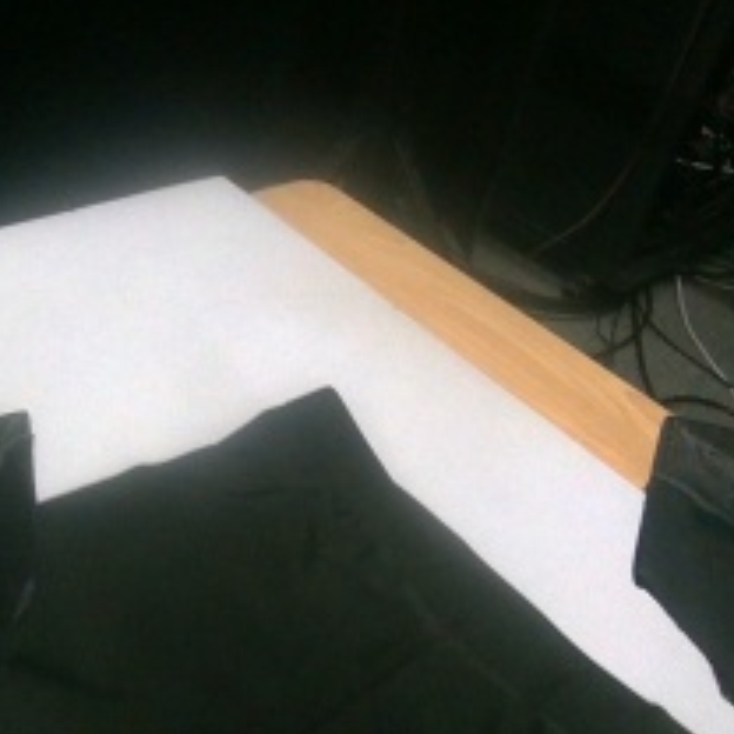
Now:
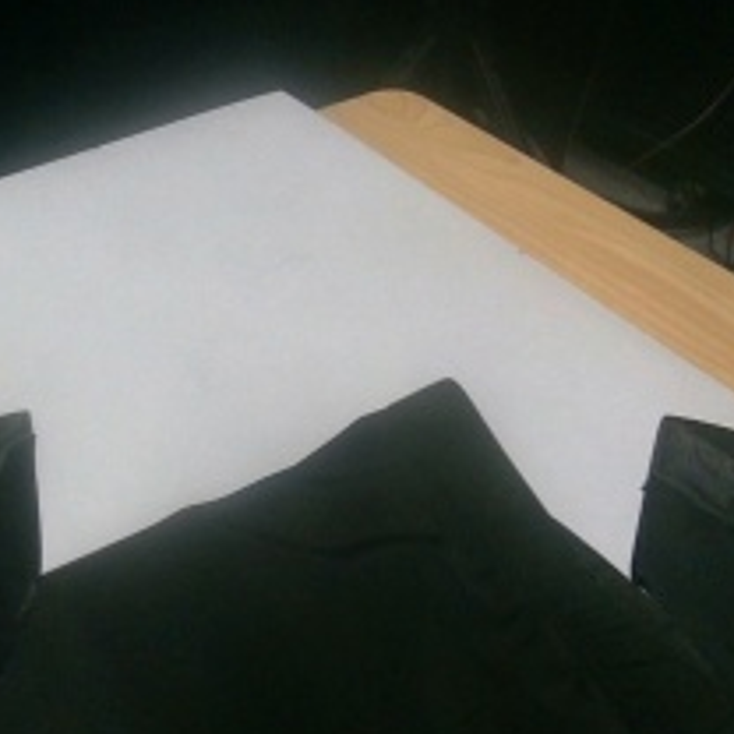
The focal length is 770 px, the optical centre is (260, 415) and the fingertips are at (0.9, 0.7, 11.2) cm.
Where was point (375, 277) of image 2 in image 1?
[285, 319]
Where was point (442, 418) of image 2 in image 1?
[324, 414]
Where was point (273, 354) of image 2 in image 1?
[205, 369]
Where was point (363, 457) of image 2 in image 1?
[266, 437]
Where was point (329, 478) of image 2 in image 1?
[241, 450]
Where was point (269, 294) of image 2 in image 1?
[205, 327]
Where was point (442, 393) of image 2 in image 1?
[325, 397]
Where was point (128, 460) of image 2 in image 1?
[95, 437]
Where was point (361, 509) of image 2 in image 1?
[263, 470]
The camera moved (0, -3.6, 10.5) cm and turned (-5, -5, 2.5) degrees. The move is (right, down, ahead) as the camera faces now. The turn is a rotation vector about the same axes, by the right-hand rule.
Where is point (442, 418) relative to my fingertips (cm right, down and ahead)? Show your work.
In image 1: (324, 414)
Lens distortion: small
With the camera's turn undone = (324, 414) rotated by (5, 5, -2.5) degrees = (391, 342)
Parallax in y = 342 − 418 = -76 px
Pixels from centre = 342 − 415 = -73 px
Depth = (focal length × move down − pixels from centre × move ahead) ÷ parallax = (770 × (-3.6) − (-73) × 10.5) ÷ (-76) = (-2772 − (-766.5)) ÷ (-76) = -2005.5 ÷ (-76) = 26.4 cm
Right of the camera = (x − centre x) × depth ÷ focal length = (442 − 260) × 26.4 ÷ 770 = 6.2 cm
Down from the camera = (y − centre y) × depth ÷ focal length = (418 − 415) × 26.4 ÷ 770 = 0.1 cm
From the fingertips = (right, down, depth) − fingertips = (6.2, 0.1, 26.4) − (0.9, 0.7, 11.2) = (5.3, -0.6, 15.2) cm
If I closed now, would that point be between the fingertips? no
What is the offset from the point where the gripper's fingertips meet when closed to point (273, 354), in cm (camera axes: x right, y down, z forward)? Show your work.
In image 1: (205, 369)
Lens distortion: small
With the camera's turn undone = (205, 369) rotated by (5, 5, -2.5) degrees = (269, 302)
Parallax in y = 302 − 354 = -52 px
Pixels from centre = 302 − 415 = -113 px
Depth = (focal length × move down − pixels from centre × move ahead) ÷ parallax = (770 × (-3.6) − (-113) × 10.5) ÷ (-52) = (-2772 − (-1186.5)) ÷ (-52) = -1585.5 ÷ (-52) = 30.5 cm
Right of the camera = (x − centre x) × depth ÷ focal length = (273 − 260) × 30.5 ÷ 770 = 0.5 cm
Down from the camera = (y − centre y) × depth ÷ focal length = (354 − 415) × 30.5 ÷ 770 = -2.4 cm
From the fingertips = (right, down, depth) − fingertips = (0.5, -2.4, 30.5) − (0.9, 0.7, 11.2) = (-0.4, -3.1, 19.3) cm
If I closed now, would that point be between the fingertips? no
